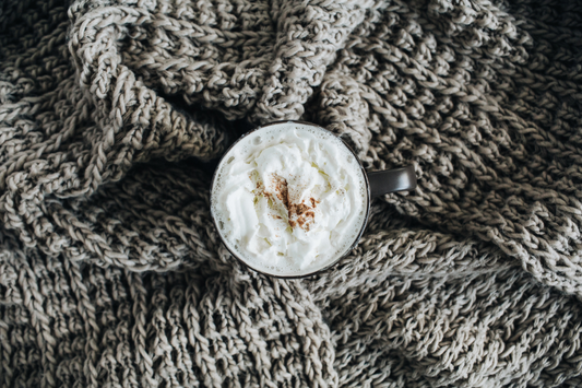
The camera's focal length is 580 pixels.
[request] Give me the width of the ceramic mug, please.
[reply] Around 81 mm across.
[request] Can you estimate how long the ceramic mug is?
[reply] Somewhere around 120 mm.
[request] In this image, is the mug rim narrower than 210 mm? Write 1 for yes and 0 for no.
[reply] 1
[request] What's the actual width across the coffee beverage?
[reply] 85 mm
[request] Give me the width of the mug handle, please.
[reply] I'd estimate 12 mm.
